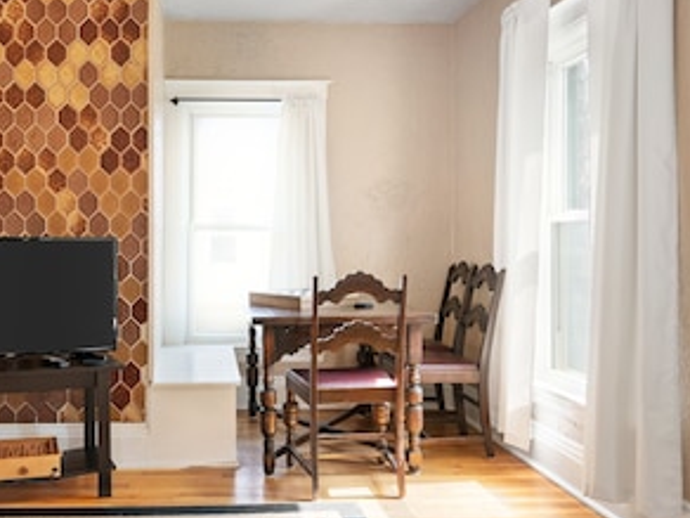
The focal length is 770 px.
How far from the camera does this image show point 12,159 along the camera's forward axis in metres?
3.62

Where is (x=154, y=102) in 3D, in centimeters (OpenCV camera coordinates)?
(-97, -79, 382)

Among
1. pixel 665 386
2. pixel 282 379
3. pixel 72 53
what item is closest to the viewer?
pixel 665 386

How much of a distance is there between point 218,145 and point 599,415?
2.99 meters

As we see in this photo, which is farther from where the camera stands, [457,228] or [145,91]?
[457,228]

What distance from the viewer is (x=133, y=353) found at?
12.3 feet

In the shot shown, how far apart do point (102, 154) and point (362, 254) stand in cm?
204

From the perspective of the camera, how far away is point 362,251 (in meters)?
5.20

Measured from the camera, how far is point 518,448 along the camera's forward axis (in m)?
4.14

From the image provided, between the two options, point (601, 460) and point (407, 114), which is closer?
point (601, 460)

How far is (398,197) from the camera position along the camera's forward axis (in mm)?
5262

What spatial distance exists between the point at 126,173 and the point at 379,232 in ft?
6.52

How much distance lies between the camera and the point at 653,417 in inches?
113

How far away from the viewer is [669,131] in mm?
2879

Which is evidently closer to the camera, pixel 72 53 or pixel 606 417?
pixel 606 417

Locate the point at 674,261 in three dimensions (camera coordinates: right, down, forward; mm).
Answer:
(1103, 10, 2866)

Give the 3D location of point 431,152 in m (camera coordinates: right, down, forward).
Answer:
(0.54, -0.71, 5.31)

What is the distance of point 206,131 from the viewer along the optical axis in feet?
16.6

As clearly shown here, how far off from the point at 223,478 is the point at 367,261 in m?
2.04

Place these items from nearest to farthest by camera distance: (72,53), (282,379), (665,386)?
(665,386)
(72,53)
(282,379)

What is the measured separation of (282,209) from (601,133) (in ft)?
7.65

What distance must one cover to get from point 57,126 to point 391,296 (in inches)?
71.9

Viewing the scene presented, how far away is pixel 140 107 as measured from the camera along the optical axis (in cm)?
376
